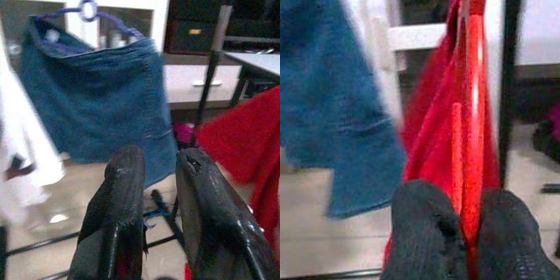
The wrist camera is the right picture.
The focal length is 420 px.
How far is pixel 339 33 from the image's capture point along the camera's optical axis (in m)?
0.482

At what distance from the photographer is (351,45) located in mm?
487

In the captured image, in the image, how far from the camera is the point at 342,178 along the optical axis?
542 mm

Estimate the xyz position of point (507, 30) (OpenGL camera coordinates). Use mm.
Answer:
(131, 162, -623)

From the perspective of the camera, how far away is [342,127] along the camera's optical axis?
52.8 centimetres

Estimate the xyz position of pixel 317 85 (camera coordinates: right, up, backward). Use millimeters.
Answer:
(-132, 70, -540)

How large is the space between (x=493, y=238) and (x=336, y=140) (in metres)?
0.482

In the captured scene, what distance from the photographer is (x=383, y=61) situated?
1080 millimetres

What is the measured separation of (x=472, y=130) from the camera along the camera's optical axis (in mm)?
91

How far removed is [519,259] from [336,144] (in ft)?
1.605

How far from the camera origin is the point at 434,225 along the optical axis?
0.073 m

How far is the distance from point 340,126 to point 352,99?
4.2 cm

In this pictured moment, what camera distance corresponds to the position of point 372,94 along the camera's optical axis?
0.506 m

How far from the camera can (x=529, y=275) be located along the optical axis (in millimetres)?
63

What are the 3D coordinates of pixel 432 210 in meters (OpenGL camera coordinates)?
(0.002, -0.014, -0.078)
